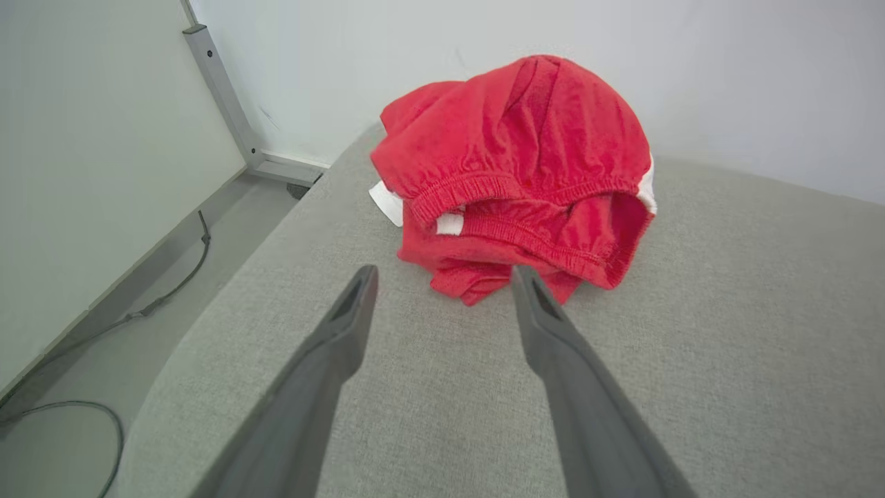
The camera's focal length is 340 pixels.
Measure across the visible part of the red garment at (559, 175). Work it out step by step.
Actual size ≈ 21.4 cm
Edges: (392, 222), (650, 150)
Apparent size = √((650 − 392)² + (222 − 150)²) = 268 px
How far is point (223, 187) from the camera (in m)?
0.777
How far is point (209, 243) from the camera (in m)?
0.766
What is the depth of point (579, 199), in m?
0.235
